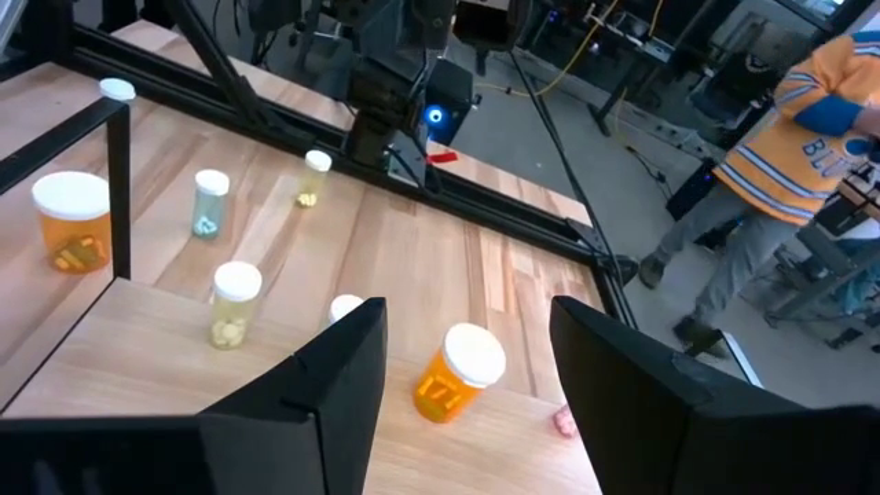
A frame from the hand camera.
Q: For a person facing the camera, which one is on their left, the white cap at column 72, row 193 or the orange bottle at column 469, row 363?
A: the orange bottle
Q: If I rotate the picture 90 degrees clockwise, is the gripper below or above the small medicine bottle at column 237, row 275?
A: below
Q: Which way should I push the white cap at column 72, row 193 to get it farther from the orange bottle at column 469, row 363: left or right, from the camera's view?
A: left
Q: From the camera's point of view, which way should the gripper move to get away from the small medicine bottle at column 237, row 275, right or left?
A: right
